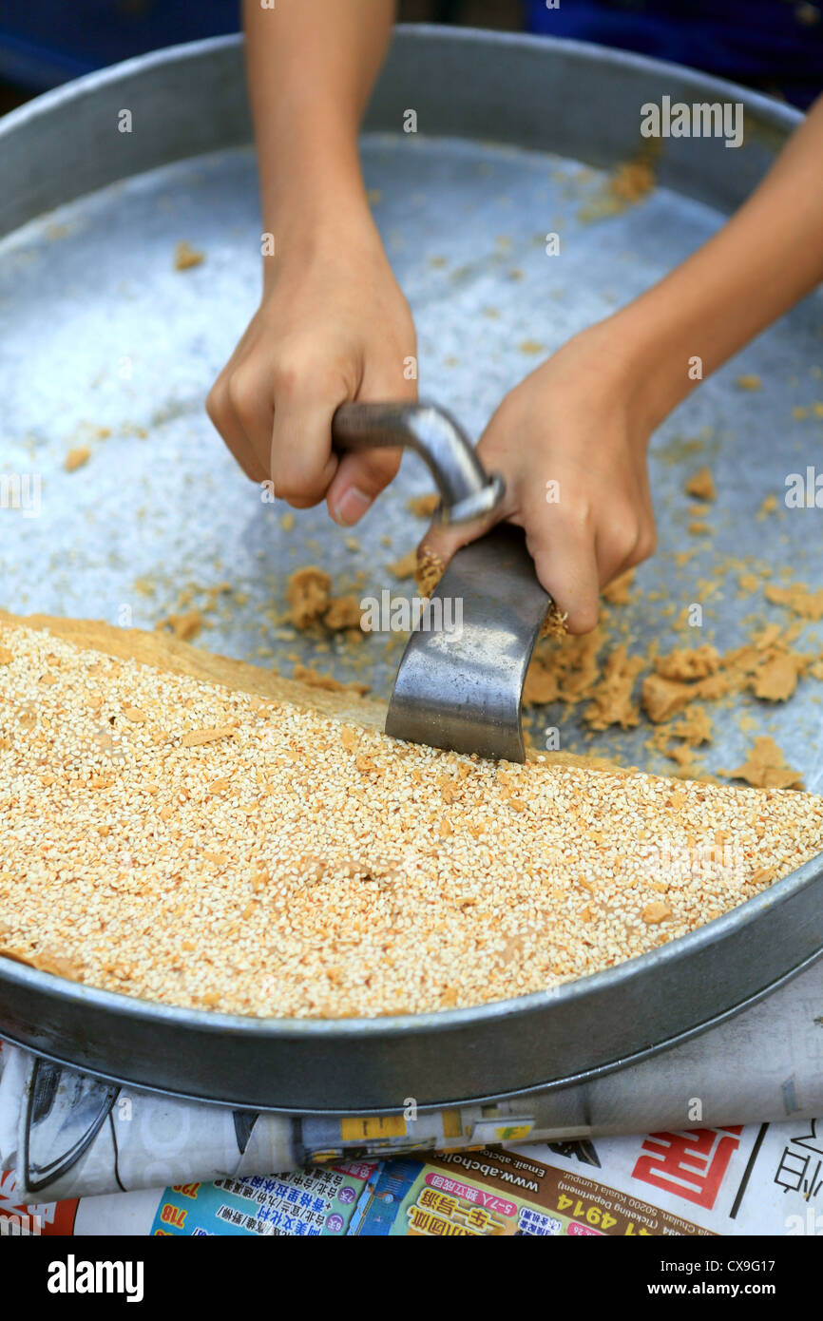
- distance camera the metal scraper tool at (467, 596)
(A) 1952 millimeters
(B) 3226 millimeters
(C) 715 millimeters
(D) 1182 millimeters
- (C)
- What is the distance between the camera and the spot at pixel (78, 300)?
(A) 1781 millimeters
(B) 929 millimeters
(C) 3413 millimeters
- (B)
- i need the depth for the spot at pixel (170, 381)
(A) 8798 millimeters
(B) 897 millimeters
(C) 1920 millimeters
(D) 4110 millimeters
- (B)
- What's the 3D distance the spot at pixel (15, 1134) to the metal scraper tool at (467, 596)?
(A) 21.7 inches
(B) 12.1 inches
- (B)
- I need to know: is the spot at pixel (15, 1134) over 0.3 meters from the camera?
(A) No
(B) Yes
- (B)
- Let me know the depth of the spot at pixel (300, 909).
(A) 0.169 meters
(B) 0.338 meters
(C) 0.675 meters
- (C)
